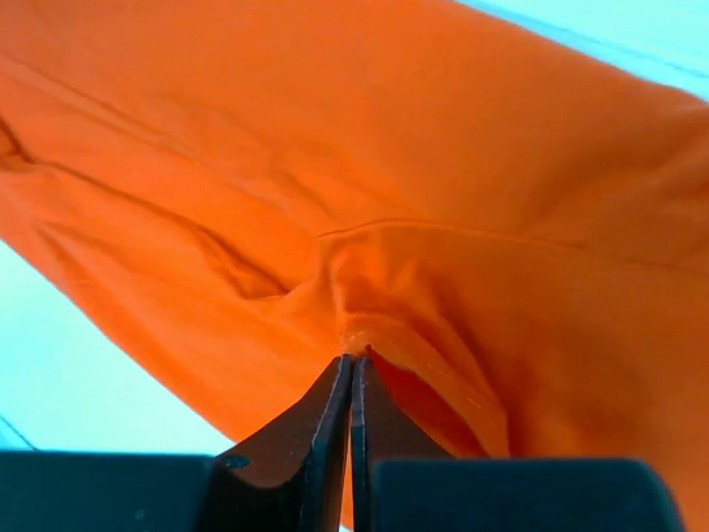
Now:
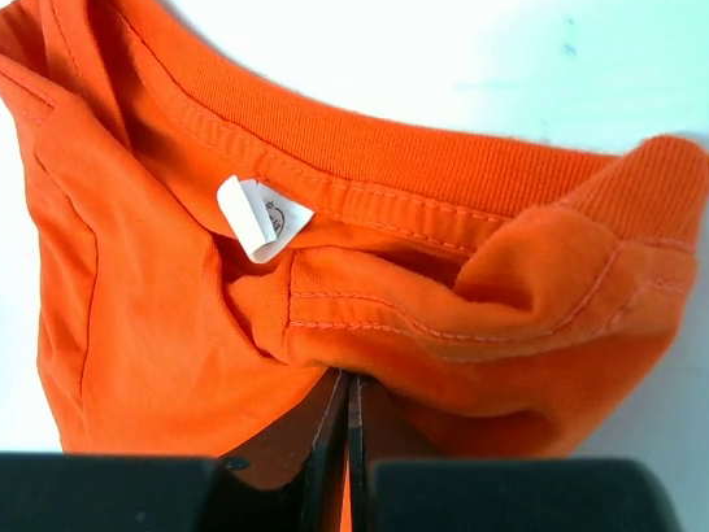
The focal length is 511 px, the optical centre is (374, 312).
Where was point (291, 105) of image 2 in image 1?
out of view
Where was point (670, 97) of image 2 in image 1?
out of view
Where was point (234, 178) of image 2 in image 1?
out of view
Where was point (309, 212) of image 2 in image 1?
out of view
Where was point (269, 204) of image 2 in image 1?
out of view
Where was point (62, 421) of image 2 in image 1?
out of view
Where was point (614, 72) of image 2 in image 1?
out of view
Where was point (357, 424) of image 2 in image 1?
on the gripper
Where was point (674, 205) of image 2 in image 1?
out of view
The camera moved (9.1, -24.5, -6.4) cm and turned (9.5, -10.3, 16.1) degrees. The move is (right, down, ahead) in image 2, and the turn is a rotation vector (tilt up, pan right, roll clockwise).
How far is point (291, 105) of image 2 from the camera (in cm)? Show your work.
Match in image 1: out of view, so can't triangulate
Depth by eye ≈ 13.4 cm
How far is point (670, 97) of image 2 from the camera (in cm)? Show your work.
Match in image 1: out of view, so can't triangulate
Depth by eye ≈ 8.5 cm
